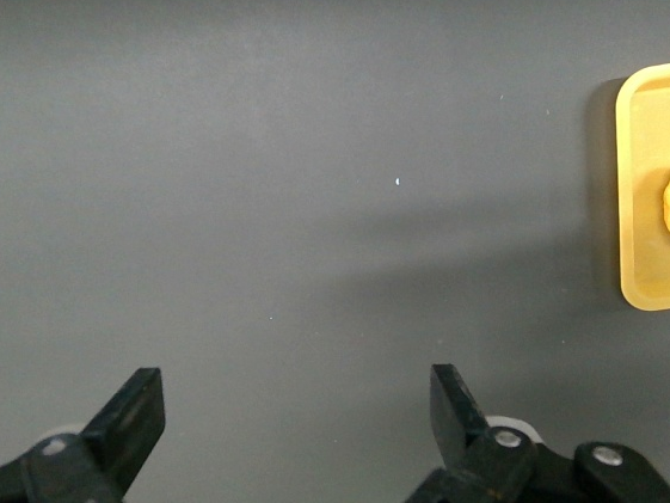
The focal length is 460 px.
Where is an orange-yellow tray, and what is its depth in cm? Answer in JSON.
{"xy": [662, 99], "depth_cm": 49.2}
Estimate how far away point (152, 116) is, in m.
0.513
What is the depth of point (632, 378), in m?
0.559
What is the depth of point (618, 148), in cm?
48.9
